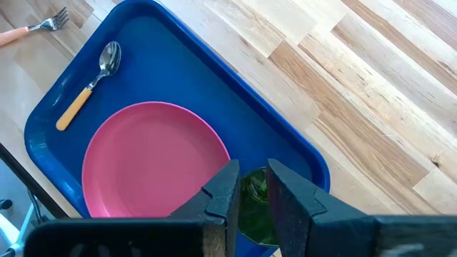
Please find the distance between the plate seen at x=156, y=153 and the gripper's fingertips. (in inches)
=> I estimate 12.2 in.
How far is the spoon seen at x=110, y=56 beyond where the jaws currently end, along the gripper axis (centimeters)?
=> Something like 31.1 cm.
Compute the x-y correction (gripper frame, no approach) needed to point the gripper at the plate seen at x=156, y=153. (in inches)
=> It's 5.5 in left and 4.6 in down.
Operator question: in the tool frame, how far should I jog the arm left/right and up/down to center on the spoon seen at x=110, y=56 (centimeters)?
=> Move 21.9 cm left and 3.4 cm up.
